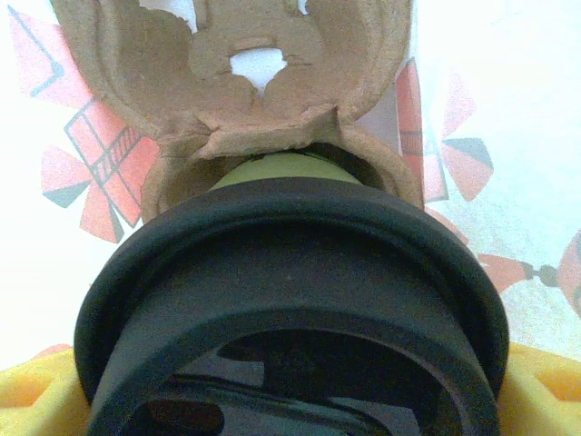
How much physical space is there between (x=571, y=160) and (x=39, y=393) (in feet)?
0.67

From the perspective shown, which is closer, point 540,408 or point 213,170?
point 540,408

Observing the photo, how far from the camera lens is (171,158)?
127mm

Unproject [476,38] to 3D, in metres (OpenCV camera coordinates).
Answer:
(0.076, -0.072, 0.141)

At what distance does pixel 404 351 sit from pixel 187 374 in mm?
37

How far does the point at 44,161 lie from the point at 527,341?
0.929ft

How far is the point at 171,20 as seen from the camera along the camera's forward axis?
14.2 cm

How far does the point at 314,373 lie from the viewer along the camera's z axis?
6.6 centimetres

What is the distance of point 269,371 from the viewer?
0.215 feet

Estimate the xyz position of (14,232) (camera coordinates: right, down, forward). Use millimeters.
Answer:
(-157, 8, 204)

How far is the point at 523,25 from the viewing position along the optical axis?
0.455 feet

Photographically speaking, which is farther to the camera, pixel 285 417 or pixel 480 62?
pixel 480 62

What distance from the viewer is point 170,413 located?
0.231 feet

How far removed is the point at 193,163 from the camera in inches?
5.03

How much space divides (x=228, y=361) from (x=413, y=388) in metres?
0.04

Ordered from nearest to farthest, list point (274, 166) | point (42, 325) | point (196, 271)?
1. point (196, 271)
2. point (274, 166)
3. point (42, 325)

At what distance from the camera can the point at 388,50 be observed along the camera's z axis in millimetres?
121

